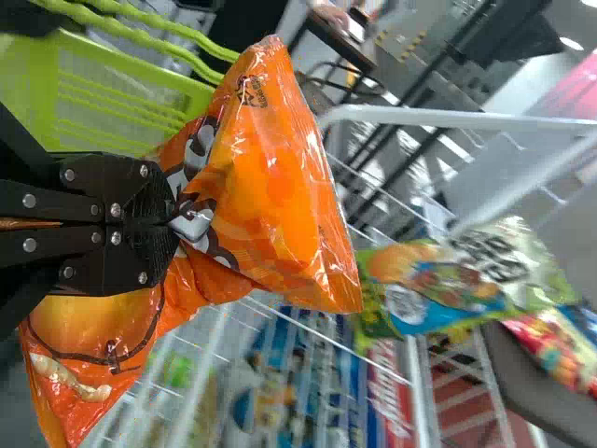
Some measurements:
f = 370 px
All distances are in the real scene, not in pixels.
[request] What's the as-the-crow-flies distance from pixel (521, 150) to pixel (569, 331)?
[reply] ~112.1 cm
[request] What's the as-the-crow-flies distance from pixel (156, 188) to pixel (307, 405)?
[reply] ~35.9 cm
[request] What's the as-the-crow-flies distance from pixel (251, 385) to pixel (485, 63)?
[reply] ~189.2 cm
